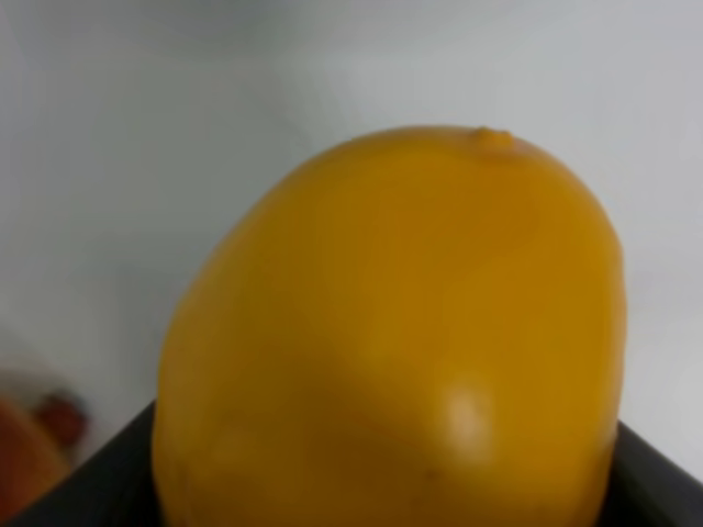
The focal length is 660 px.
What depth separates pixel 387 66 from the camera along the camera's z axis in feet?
0.65

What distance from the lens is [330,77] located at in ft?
0.67

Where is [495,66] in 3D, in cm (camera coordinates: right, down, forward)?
(4.2, -5.8, 19.0)

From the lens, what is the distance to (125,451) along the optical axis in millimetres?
107

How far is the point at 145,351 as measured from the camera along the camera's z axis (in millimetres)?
235

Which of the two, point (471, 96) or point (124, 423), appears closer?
point (124, 423)

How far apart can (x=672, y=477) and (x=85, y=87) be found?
0.677 ft

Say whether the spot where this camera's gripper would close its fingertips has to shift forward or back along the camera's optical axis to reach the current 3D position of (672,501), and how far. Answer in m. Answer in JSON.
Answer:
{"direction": "back", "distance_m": 0.024}

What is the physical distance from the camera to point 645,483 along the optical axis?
0.10 meters

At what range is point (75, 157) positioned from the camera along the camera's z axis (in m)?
0.23

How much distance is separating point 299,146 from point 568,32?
86 mm

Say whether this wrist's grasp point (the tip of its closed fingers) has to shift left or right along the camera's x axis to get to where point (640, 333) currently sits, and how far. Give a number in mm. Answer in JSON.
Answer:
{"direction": "right", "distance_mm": 81}

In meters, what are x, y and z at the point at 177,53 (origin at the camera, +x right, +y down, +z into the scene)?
(-0.056, -0.070, 0.217)

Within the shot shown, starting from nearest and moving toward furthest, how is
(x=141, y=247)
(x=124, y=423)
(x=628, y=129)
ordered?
(x=124, y=423) < (x=628, y=129) < (x=141, y=247)

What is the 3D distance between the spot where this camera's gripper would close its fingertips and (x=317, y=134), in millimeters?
117

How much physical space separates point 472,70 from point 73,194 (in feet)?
0.46

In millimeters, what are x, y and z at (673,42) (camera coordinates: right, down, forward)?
(89, -62, 182)

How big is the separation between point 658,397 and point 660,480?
0.350 feet

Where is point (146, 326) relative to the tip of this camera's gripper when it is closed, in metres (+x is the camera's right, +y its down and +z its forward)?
(-0.076, -0.010, 0.113)

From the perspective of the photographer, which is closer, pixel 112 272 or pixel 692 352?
pixel 692 352

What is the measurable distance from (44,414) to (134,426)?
133 millimetres

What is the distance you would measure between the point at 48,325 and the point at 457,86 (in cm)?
16.3

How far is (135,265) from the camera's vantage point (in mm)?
231

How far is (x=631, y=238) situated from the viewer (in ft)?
0.63

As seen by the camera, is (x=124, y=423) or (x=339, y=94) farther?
(x=339, y=94)

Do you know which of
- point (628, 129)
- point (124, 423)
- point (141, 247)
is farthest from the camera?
point (141, 247)

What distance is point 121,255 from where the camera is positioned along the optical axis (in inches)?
9.09
